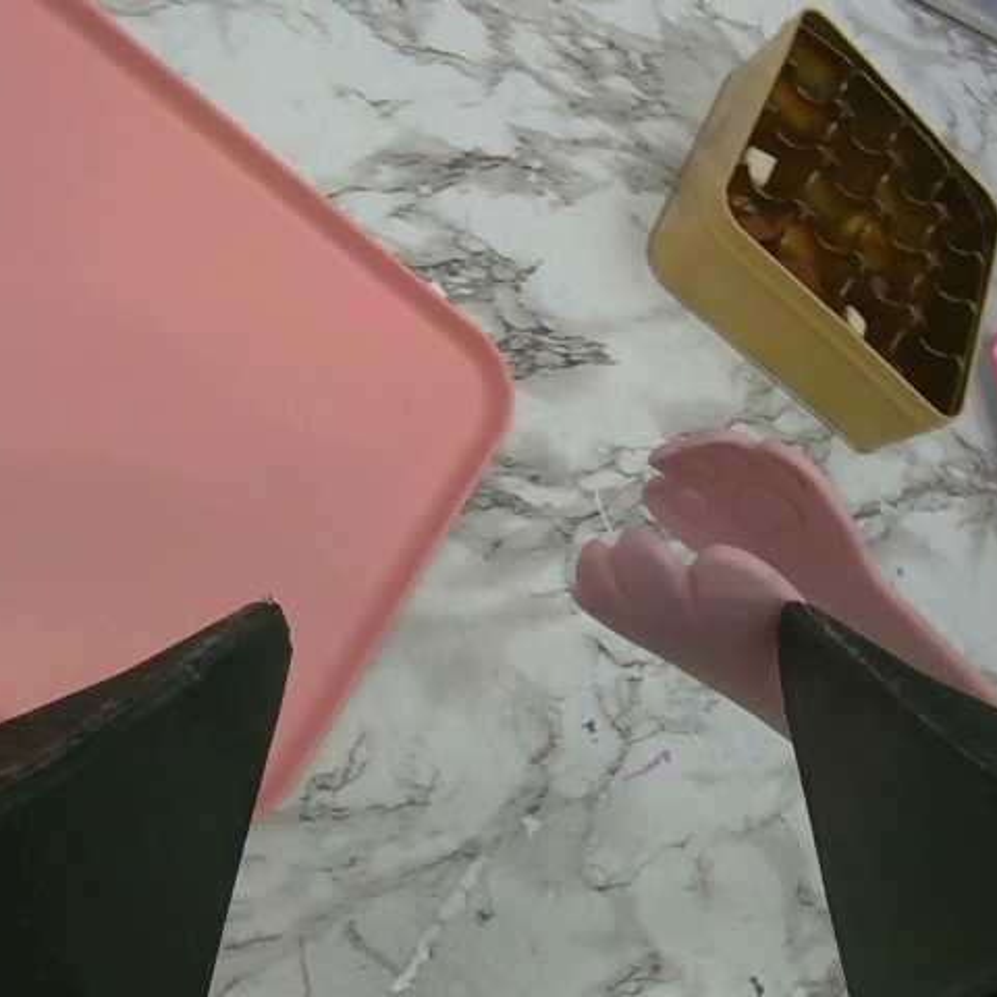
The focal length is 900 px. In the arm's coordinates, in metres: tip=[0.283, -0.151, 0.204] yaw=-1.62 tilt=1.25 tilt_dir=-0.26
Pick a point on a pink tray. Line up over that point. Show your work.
Pink tray: at (90, 406)
Where the gripper would land: (248, 719)
Gap right in the image ~ -0.063 m
Gap up in the image ~ 0.098 m
Image right, in the arm's axes = (cos(yaw), sin(yaw)) = (cos(-1.62), sin(-1.62)) = (-0.049, -0.999)
Image up, in the arm's axes = (-sin(yaw), cos(yaw)) = (0.999, -0.049)
Move = gap right * image right + gap up * image up = -0.063 * (-0.049, -0.999) + 0.098 * (0.999, -0.049) = (0.101, 0.058) m
Target = tip + move = (0.283, -0.151) + (0.101, 0.058) = (0.384, -0.093) m
Distance to move = sqrt(0.101**2 + 0.058**2) = 0.116 m
Lined up before moving (within 0.02 m)? 0.116 >= 0.02, so no
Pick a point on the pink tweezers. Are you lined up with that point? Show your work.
Pink tweezers: at (738, 493)
Where the gripper would land: (248, 719)
Gap right in the image ~ 0.043 m
Gap up in the image ~ 0.028 m
Image right, in the arm's axes = (cos(yaw), sin(yaw)) = (cos(-1.62), sin(-1.62)) = (-0.049, -0.999)
Image up, in the arm's axes = (-sin(yaw), cos(yaw)) = (0.999, -0.049)
Move = gap right * image right + gap up * image up = 0.043 * (-0.049, -0.999) + 0.028 * (0.999, -0.049) = (0.026, -0.044) m
Target = tip + move = (0.283, -0.151) + (0.026, -0.044) = (0.309, -0.195) m
Distance to move = sqrt(0.026**2 + (-0.044)**2) = 0.051 m
Lined up (within 0.02 m)? 0.051 >= 0.02, so no
